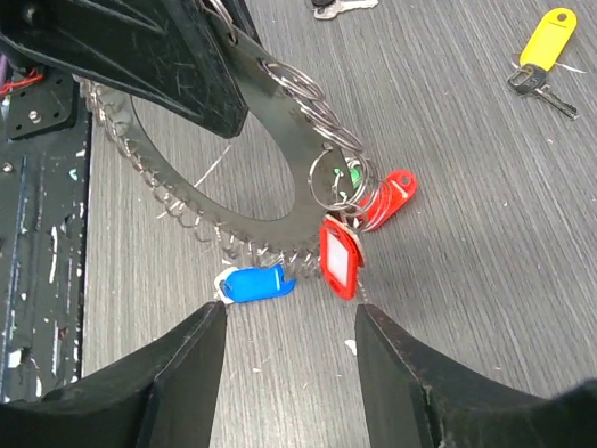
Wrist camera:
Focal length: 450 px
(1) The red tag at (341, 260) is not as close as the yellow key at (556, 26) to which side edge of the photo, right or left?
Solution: right
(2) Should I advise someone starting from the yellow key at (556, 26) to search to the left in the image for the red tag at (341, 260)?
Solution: yes
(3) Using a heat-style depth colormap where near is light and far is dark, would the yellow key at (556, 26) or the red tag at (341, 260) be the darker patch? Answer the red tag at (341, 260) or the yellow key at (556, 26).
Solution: the yellow key
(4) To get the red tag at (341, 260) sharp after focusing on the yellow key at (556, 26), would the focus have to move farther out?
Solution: no
